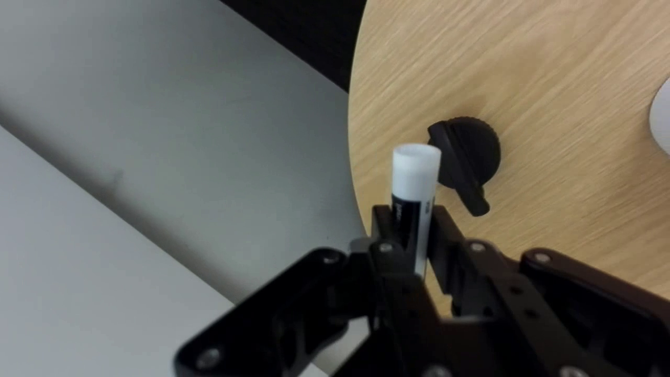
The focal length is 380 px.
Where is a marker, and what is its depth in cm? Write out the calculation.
Location: (415, 156)
Edges: (391, 206), (431, 211)
Size in pixels = sqrt((431 - 391)^2 + (211 - 206)^2) = 40 px
True size ≈ 1.6 cm
Depth = focal length * true size / size in pixels = 380 * 1.6 / 40 = 15.2 cm
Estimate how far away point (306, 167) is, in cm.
68.0
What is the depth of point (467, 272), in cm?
12.0
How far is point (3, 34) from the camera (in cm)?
52.2
